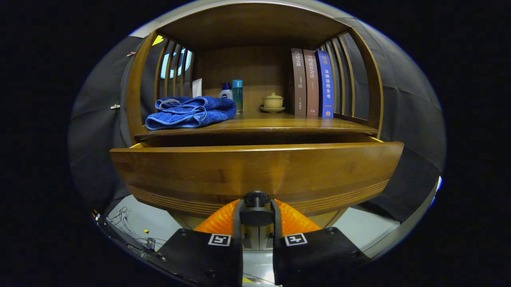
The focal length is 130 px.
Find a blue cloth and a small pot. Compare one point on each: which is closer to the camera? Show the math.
Blue cloth: at (187, 112), depth ≈ 21.4 cm
Small pot: at (272, 101), depth ≈ 40.6 cm
Comparison: 21.4 < 40.6
Closer to the camera: blue cloth
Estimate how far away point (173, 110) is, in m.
0.218
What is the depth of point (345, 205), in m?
0.142
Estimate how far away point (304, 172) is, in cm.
13.0
